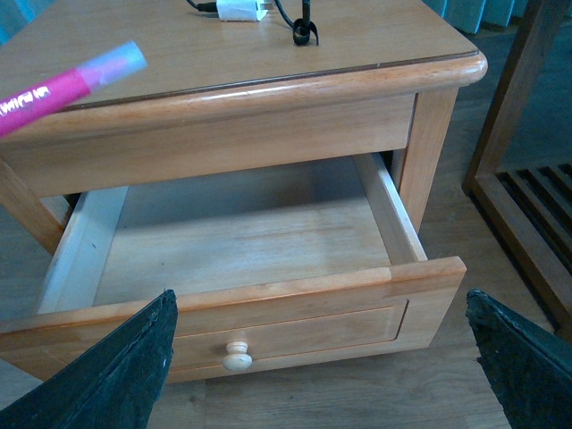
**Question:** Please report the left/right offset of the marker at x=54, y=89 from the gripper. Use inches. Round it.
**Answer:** 5 left

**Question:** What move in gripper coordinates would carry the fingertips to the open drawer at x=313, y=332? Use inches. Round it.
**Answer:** 1 right, 7 down and 5 forward

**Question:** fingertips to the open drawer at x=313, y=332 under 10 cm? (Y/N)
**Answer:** N.

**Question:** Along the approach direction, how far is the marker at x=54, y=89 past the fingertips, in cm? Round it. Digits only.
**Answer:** 12

